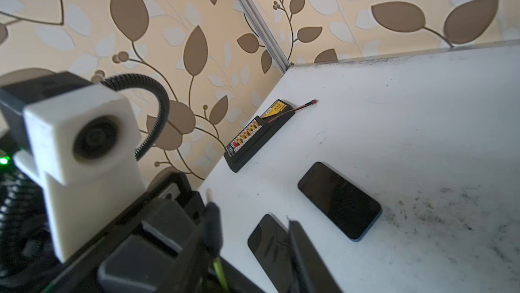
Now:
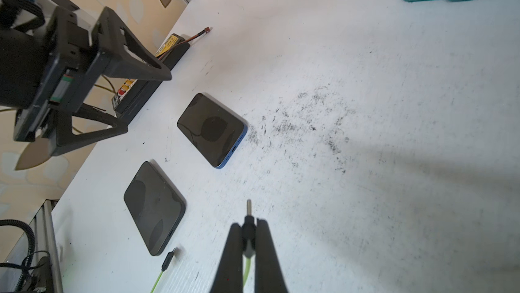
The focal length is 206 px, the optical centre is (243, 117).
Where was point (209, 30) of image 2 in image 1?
[316, 102]
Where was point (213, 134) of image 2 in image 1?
[344, 207]
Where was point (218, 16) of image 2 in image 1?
[323, 91]
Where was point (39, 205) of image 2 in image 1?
hidden
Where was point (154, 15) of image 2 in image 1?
[255, 79]
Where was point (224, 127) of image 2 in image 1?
[356, 203]
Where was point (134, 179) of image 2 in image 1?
[257, 228]
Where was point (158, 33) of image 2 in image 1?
[257, 94]
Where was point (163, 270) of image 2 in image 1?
out of view
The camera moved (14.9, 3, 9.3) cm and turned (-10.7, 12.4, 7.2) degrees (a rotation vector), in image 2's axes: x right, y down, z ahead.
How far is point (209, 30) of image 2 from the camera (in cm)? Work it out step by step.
Same point in image 1: (316, 102)
Lens distortion: small, but non-square pixels can throw off triangulation
Depth ≈ 51.7 cm
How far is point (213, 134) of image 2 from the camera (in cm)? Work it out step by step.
Same point in image 1: (344, 207)
Lens distortion: small, but non-square pixels can throw off triangulation
Depth ≈ 31.6 cm
